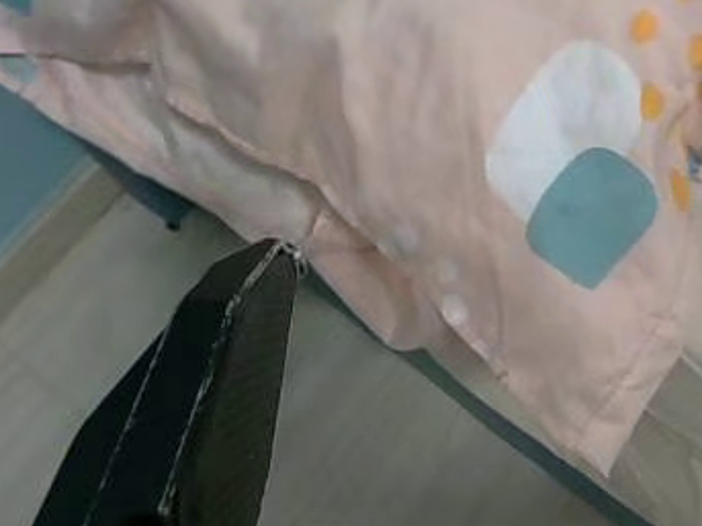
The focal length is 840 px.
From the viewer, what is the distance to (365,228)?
0.36 meters

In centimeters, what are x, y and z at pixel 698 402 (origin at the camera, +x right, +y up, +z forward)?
(15.6, -6.3, 37.1)

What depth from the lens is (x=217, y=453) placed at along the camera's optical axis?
0.270 feet

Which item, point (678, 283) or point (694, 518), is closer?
point (678, 283)

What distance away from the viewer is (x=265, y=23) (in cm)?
34.4

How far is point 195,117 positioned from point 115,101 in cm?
9.1

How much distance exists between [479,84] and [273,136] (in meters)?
0.11

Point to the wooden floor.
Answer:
(27, 504)

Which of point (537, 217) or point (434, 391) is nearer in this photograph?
point (537, 217)

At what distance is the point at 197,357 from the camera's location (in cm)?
8.5

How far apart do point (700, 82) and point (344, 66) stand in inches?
5.53

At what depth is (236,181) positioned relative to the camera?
1.474ft

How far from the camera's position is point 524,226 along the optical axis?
31.3 centimetres

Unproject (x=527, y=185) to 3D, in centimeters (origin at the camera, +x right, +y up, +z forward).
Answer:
(6.6, 2.9, 30.9)

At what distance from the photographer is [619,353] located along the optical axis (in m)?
0.33

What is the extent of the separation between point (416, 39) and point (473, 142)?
4.5cm

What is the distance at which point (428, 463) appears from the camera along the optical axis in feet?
2.52

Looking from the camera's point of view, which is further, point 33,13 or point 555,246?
point 33,13
